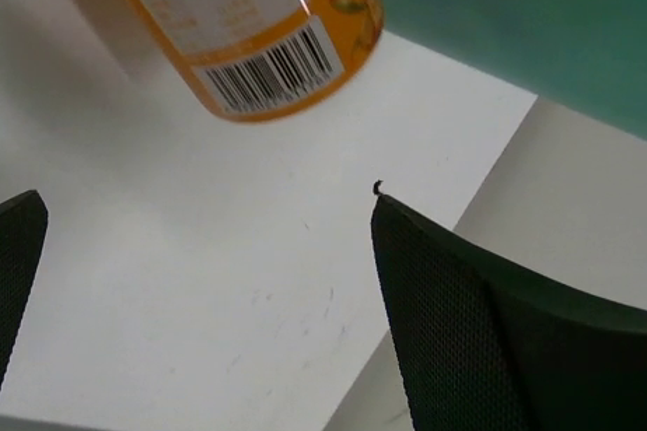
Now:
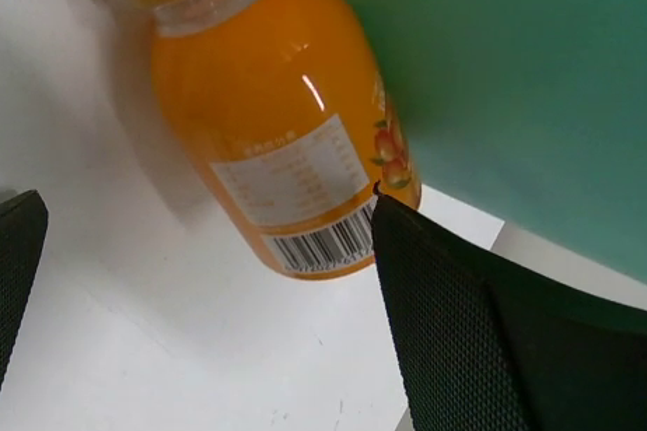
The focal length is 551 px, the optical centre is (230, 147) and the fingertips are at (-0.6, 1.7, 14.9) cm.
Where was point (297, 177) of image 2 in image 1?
out of view
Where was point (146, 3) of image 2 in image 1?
out of view
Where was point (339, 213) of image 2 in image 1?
[274, 35]
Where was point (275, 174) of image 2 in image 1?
out of view
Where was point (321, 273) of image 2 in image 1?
[262, 113]
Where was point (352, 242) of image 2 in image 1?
[292, 74]
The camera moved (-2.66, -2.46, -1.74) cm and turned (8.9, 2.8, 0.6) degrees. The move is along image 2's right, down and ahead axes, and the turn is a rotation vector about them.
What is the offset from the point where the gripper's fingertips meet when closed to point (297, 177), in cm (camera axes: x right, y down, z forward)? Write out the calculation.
Match in image 1: out of view, so can't triangulate
Estimated depth ≈ 14.6 cm
Right of the camera = (x - centre x) × depth / focal length = (297 - 230) × 14.6 / 551 = 1.8 cm
Down from the camera = (y - centre y) × depth / focal length = (177 - 147) × 14.6 / 551 = 0.8 cm
Offset = (right, down, depth) - fingertips = (1.8, 0.8, 14.6) - (-0.6, 1.7, 14.9) = (2.4, -0.9, -0.3) cm
Between the fingers? maybe
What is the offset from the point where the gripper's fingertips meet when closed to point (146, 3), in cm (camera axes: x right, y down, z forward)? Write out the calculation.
Match in image 1: out of view, so can't triangulate
Estimated depth ≈ 13.1 cm
Right of the camera = (x - centre x) × depth / focal length = (146 - 230) × 13.1 / 551 = -2.0 cm
Down from the camera = (y - centre y) × depth / focal length = (3 - 147) × 13.1 / 551 = -3.4 cm
Offset = (right, down, depth) - fingertips = (-2.0, -3.4, 13.1) - (-0.6, 1.7, 14.9) = (-1.4, -5.1, -1.8) cm
Between the fingers? no
